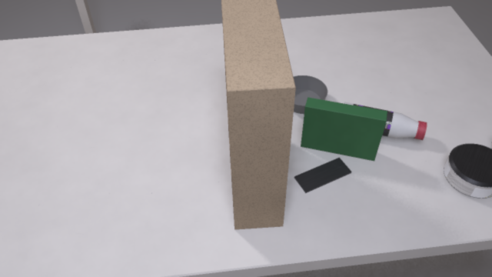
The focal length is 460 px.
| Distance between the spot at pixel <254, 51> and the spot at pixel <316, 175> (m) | 0.273 |
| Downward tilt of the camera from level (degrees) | 47 |
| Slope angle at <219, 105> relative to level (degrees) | 0 |
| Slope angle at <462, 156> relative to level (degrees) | 0 |
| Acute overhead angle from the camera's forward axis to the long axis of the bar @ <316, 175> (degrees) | 64 |
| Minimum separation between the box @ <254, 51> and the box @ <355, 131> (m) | 0.047 |
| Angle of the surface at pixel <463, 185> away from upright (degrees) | 0 |
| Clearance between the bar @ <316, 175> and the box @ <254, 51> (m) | 0.028 |
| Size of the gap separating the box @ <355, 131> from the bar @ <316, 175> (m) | 0.009 |
